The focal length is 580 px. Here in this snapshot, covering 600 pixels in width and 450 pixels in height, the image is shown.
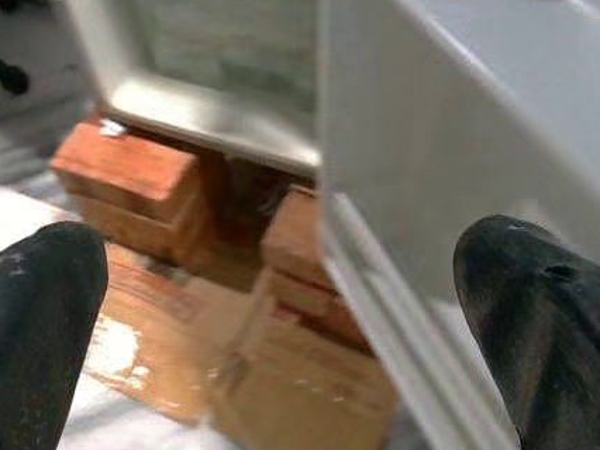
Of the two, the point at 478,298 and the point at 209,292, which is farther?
the point at 209,292

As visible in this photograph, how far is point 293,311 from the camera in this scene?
34.49 inches

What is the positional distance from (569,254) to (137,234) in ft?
2.86

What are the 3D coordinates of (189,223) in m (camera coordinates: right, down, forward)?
(-0.172, -0.001, 0.879)

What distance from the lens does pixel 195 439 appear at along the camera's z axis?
2.606 feet

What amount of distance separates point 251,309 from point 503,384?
819mm

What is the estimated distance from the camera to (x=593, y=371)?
0.07 meters

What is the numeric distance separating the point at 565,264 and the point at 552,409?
0.02 meters

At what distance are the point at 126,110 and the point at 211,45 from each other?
0.16 meters

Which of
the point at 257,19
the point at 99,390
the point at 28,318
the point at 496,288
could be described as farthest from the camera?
the point at 99,390

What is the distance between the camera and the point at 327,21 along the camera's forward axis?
36.8cm

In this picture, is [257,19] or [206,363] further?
[206,363]

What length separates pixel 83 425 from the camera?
806 millimetres

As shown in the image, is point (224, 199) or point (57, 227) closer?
point (57, 227)

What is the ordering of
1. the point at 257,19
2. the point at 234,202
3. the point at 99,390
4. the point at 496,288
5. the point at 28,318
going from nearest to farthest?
the point at 28,318, the point at 496,288, the point at 257,19, the point at 99,390, the point at 234,202

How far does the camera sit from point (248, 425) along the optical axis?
792 millimetres

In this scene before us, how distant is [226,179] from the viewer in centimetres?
94.5

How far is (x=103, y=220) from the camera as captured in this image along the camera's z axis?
35.86 inches

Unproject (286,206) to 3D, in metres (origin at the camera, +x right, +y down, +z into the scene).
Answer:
(-0.019, -0.024, 0.773)

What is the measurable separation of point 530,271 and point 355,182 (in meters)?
0.41

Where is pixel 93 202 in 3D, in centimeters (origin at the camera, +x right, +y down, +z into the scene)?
(-32.4, -3.5, 87.5)

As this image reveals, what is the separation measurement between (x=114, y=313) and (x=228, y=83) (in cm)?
40.4

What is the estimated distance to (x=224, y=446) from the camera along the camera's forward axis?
0.79 meters
